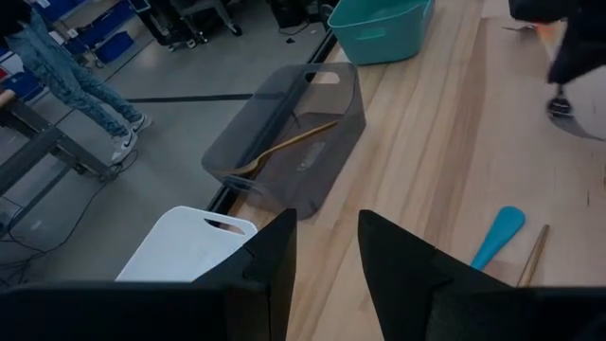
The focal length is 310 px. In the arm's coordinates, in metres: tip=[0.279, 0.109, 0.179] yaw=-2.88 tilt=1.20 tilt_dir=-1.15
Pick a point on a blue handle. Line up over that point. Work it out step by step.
Blue handle: at (509, 219)
Going straight down, the gripper lands: below the image
Offset right in the image: about 0.109 m
Offset up in the image: about 0.099 m
Image right, in the arm's axes = (cos(yaw), sin(yaw)) = (cos(-2.88), sin(-2.88)) = (-0.966, -0.259)
Image up, in the arm's axes = (-sin(yaw), cos(yaw)) = (0.259, -0.966)
Move = offset right * image right + offset up * image up = 0.109 * (-0.966, -0.259) + 0.099 * (0.259, -0.966) = (-0.080, -0.124) m
Goal = tip + move = (0.279, 0.109) + (-0.080, -0.124) = (0.199, -0.015) m
Distance to move = sqrt((-0.080)^2 + (-0.124)^2) = 0.148 m
Lined up already (within 0.02 m)? 0.148 >= 0.02, so no
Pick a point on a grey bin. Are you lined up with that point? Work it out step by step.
Grey bin: at (308, 96)
Going straight down, the gripper lands: below the image
Offset right in the image: about -0.061 m
Offset up in the image: about 0.357 m
Image right, in the arm's axes = (cos(yaw), sin(yaw)) = (cos(-2.88), sin(-2.88)) = (-0.966, -0.259)
Image up, in the arm's axes = (-sin(yaw), cos(yaw)) = (0.259, -0.966)
Move = offset right * image right + offset up * image up = -0.061 * (-0.966, -0.259) + 0.357 * (0.259, -0.966) = (0.151, -0.329) m
Goal = tip + move = (0.279, 0.109) + (0.151, -0.329) = (0.430, -0.220) m
Distance to move = sqrt(0.151^2 + (-0.329)^2) = 0.362 m
Lined up (within 0.02 m)? 0.362 >= 0.02, so no
